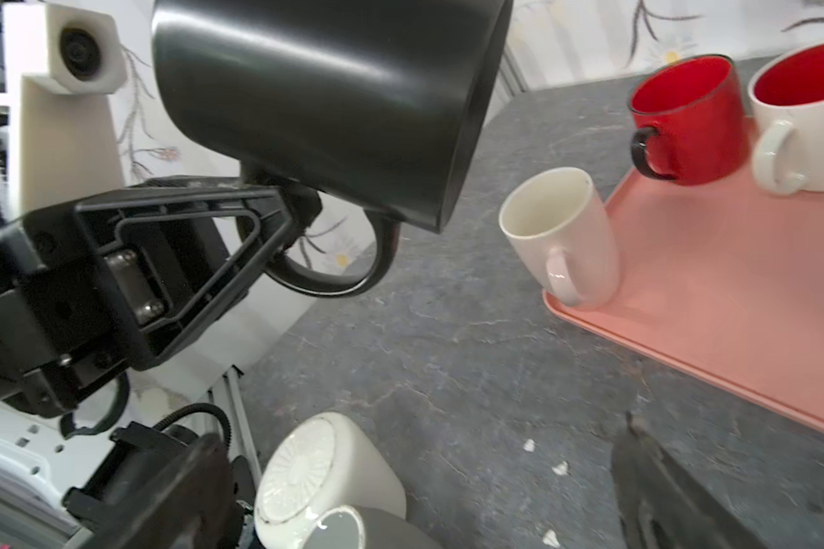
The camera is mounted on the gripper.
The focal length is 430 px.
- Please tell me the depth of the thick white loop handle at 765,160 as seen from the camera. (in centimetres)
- approximately 31.9 cm
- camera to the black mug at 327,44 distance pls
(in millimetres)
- approximately 115 mm
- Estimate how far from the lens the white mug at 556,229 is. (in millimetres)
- approximately 324 mm
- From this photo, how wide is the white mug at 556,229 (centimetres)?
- approximately 7.2 cm
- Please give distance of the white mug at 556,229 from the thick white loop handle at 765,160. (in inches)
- approximately 6.3 in
